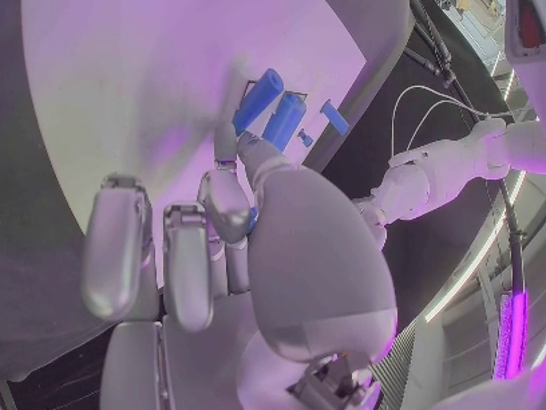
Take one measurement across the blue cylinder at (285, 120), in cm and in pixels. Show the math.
Actual span ≈ 2.0 cm
Edge pixels: (274, 114), (296, 127)
Span in pixels = √((296 - 274)² + (127 - 114)²) = 26 px
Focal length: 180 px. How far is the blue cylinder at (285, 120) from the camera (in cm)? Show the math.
Distance from the camera = focal length × actual span / span in pixels = 180 × 2.0 / 26 = 13.8 cm
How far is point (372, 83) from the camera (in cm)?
39.5
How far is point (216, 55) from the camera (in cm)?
8.9
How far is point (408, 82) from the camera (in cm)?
49.3
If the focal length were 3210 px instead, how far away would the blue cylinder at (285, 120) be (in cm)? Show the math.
Distance from the camera = focal length × actual span / span in pixels = 3210 × 2.0 / 26 = 246.9 cm
